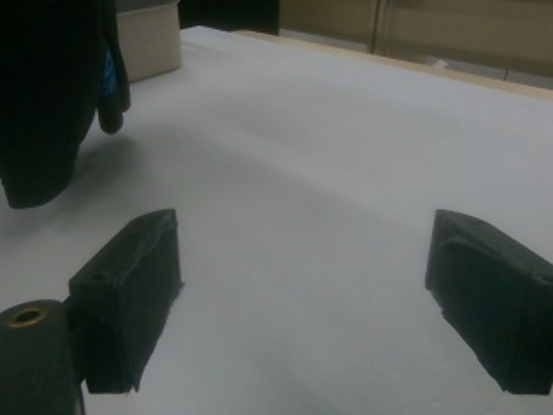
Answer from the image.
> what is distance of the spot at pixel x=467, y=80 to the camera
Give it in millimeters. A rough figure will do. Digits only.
472
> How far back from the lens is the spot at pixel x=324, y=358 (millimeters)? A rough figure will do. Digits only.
155
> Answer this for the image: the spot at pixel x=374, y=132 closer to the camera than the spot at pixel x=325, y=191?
No.
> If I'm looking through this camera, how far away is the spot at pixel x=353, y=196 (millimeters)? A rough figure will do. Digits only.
246
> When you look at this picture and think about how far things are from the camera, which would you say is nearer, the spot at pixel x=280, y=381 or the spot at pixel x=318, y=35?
spot at pixel x=280, y=381
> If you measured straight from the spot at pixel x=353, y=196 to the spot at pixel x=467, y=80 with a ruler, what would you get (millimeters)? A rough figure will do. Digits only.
331
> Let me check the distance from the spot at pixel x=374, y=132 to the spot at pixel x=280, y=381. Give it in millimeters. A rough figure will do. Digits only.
231
